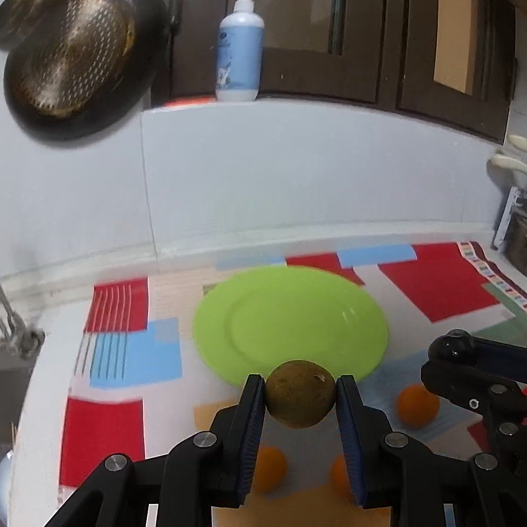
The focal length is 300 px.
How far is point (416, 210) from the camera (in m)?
0.514
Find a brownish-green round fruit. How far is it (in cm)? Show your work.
Location: (299, 391)
Edges: (264, 394), (335, 394)
Apparent span = 335 - 264 = 71 px
Physical span: about 2.7 cm
Distance = focal length * physical span / apparent span = 300 * 2.7 / 71 = 11.4 cm
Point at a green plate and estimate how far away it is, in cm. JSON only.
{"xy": [290, 329], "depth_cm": 34.9}
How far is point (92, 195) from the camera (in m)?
0.313
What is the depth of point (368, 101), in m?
0.424
